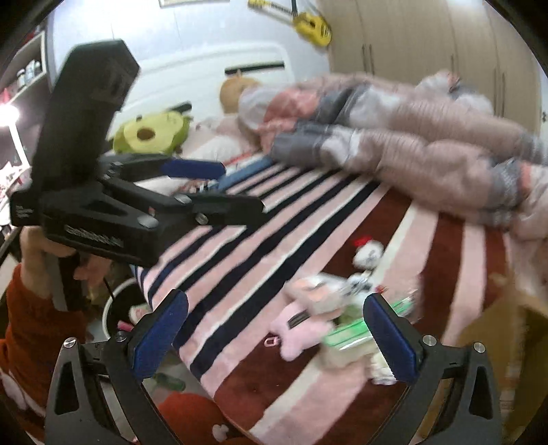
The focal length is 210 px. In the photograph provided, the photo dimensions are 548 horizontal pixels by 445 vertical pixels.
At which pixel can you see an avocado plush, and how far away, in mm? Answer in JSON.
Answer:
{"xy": [150, 131], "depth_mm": 691}

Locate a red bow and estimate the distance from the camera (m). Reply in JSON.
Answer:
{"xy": [362, 242], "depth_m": 0.334}

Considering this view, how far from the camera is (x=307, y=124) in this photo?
61.9 cm

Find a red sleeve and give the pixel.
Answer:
(34, 328)

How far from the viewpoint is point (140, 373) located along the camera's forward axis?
0.056 metres

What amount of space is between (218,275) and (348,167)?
1.453 feet

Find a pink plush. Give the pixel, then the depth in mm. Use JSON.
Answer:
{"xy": [297, 328], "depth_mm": 228}

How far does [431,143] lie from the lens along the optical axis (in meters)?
0.338

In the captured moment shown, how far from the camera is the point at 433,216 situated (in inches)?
14.99

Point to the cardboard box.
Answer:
[496, 328]

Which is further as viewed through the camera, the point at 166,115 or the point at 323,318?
the point at 166,115

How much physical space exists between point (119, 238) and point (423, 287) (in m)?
0.366

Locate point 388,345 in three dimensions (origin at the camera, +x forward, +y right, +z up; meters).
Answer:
(0.076, 0.053, -0.051)

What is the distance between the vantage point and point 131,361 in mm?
54

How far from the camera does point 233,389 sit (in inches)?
8.84

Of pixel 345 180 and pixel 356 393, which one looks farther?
pixel 345 180

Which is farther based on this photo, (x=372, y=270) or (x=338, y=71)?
(x=338, y=71)

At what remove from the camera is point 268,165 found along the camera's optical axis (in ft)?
2.346

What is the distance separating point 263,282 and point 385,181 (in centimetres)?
41.7

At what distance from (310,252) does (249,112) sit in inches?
24.92

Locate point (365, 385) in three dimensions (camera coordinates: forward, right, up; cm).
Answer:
(19.1, 11.3, -18.6)

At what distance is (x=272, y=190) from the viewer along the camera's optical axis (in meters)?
0.574
